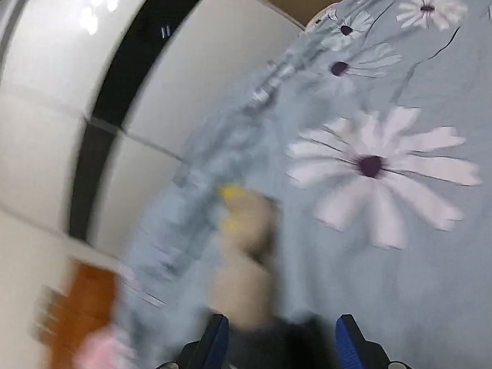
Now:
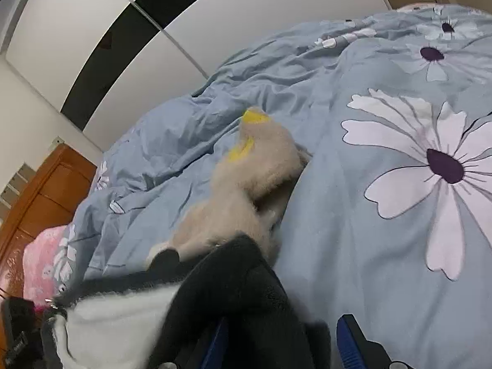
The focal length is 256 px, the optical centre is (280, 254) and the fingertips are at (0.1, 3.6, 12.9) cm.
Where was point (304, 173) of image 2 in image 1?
[281, 220]
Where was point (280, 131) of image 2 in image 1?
[253, 196]
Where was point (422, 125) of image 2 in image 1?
[347, 142]
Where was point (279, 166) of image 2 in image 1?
[263, 223]
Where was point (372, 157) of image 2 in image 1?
[317, 193]
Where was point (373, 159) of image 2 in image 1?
[317, 193]
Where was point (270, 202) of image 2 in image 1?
[267, 250]
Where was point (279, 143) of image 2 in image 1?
[256, 206]
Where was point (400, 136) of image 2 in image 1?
[332, 163]
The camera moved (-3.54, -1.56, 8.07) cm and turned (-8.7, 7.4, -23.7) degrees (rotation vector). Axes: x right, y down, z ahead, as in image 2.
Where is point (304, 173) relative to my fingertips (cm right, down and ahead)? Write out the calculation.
Same point in image 1: (281, 220)
Lens distortion: too large to triangulate
Estimated depth ≈ 22.5 cm
Right of the camera ≈ 2.2 cm
Down from the camera ≈ -7.4 cm
Offset = (right, down, depth) - fingertips = (2.2, -7.4, 22.5) - (0.1, 3.6, 12.9) = (2.1, -11.0, 9.6) cm
Between the fingers? no
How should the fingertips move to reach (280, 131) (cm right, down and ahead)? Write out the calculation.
Same point in image 1: (253, 196)
Lens distortion: significant, but it mostly cancels in the depth
With the camera's turn undone = (253, 196) rotated by (8.7, -7.4, 23.7) degrees = (254, 140)
Parallax in x = 254 - 280 = -26 px
Pixels from centre = 254 - 280 = -26 px
Depth = (focal length × move right - pixels from centre × move ahead) / parallax = (256 × (-3.54) - (-26) × 8.07) / (-26) = (-906.24 - (-209.82)) / (-26) = -696.42 / (-26) = 26.8 cm
Right of the camera ≈ 0.0 cm
Down from the camera ≈ -14.0 cm
Offset = (right, down, depth) - fingertips = (0.0, -14.0, 26.8) - (0.1, 3.6, 12.9) = (-0.1, -17.6, 13.9) cm
Between the fingers? no
